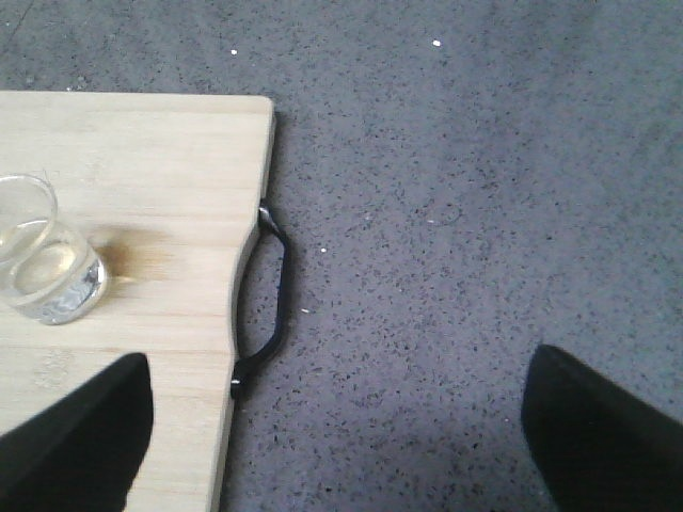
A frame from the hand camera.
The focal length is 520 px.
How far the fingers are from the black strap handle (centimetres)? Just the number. 14.7
